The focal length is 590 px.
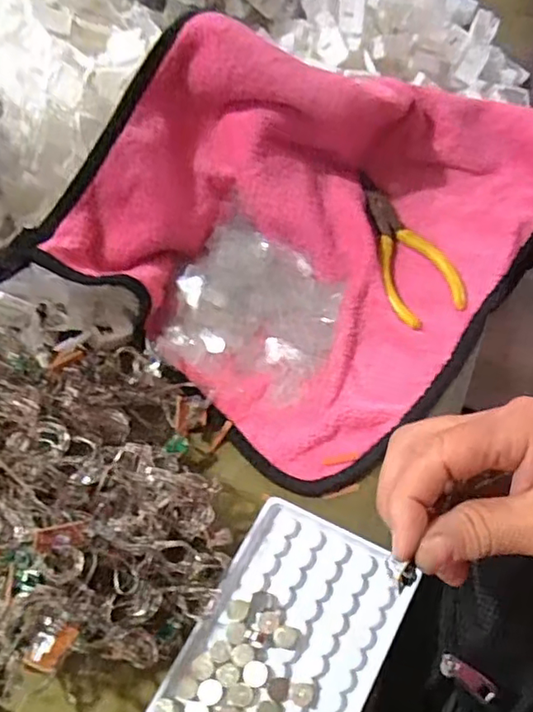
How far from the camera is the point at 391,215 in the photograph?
0.426 metres

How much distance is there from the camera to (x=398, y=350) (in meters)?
0.374

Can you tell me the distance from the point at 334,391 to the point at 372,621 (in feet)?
0.458

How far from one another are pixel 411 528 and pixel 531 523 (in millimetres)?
51

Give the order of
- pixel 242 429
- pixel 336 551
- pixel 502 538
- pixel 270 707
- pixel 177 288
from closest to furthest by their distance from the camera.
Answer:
pixel 502 538 < pixel 270 707 < pixel 336 551 < pixel 242 429 < pixel 177 288

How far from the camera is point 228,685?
0.278 metres

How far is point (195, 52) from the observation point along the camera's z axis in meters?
0.380

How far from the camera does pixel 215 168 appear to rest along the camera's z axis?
1.336ft

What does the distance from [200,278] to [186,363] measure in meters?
0.054

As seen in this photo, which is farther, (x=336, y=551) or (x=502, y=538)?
(x=336, y=551)

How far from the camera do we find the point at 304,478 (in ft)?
1.114

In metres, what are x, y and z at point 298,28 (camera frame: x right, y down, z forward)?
(0.031, -0.226, 0.472)

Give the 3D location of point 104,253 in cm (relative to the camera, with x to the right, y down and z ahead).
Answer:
(-8.9, -5.3, 38.3)

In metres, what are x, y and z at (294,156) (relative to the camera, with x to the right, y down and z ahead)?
(0.024, -0.123, 0.414)

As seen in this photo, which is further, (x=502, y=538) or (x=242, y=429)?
(x=242, y=429)

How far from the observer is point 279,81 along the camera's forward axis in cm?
38.4

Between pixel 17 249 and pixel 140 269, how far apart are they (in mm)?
63

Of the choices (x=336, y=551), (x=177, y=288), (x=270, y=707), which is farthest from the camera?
(x=177, y=288)

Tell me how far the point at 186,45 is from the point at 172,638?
1.068ft

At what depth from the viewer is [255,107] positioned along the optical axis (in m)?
0.395

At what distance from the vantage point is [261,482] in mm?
345

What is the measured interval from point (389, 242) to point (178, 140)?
0.474ft
